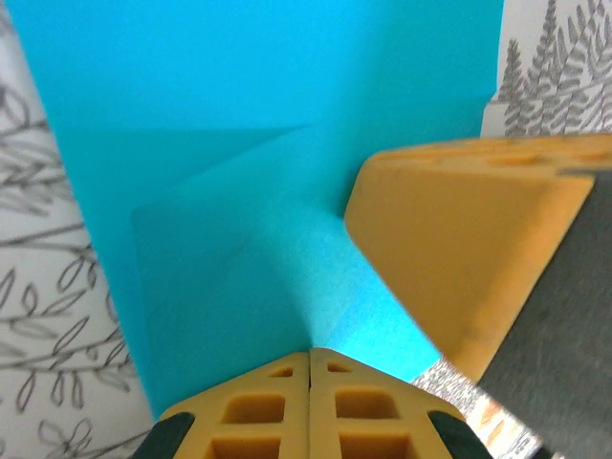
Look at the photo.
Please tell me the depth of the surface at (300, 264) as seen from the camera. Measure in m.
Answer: 0.080 m
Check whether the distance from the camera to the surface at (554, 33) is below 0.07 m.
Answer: no
